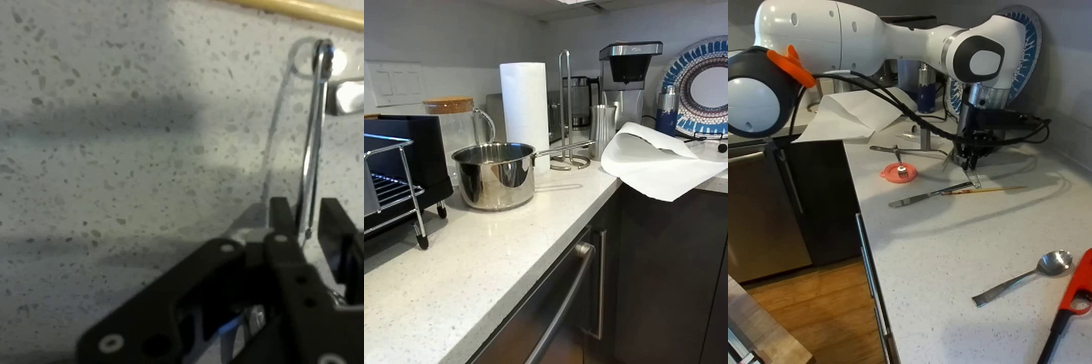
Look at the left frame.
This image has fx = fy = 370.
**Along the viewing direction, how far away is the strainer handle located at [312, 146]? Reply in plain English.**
Maybe 17.0 cm.

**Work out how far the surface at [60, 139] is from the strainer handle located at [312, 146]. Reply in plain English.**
Best guess: 11.3 cm.

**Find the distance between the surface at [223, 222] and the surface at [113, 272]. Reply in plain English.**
About 6.0 cm apart.

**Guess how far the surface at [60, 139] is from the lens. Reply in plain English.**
The camera is 16.7 cm from the surface at [60, 139].

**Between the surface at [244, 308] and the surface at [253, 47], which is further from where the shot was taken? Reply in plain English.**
It's the surface at [253, 47].

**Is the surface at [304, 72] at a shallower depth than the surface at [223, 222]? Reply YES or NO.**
YES

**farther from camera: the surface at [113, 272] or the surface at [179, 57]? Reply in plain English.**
The surface at [113, 272] is further away.

